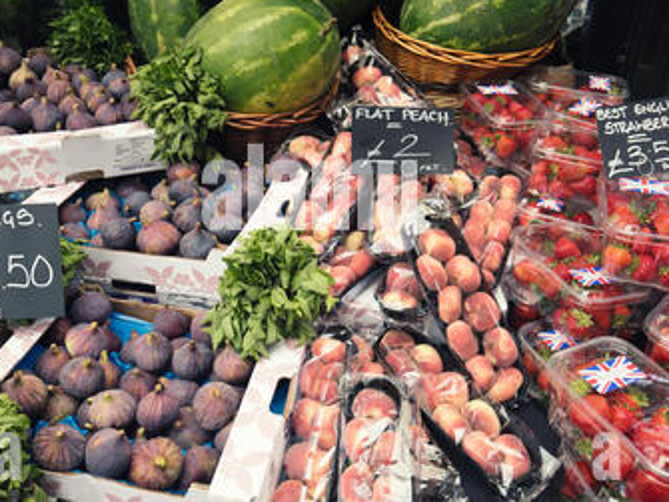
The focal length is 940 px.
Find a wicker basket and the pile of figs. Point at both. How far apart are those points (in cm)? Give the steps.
Wicker basket: at (442, 59), depth ~ 155.3 cm
Pile of figs: at (124, 395), depth ~ 110.3 cm
Offset across the image ~ 64.3 cm
Depth offset = 155.3 - 110.3 = 45.0 cm
Total distance = sqrt(offset across the image**2 + depth offset**2) = sqrt(64.3**2 + 45.0**2) = 78.5 cm
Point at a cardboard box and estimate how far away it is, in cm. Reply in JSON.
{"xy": [240, 451], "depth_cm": 100.4}
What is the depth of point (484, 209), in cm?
129.0
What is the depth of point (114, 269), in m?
1.334
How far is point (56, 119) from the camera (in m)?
1.577
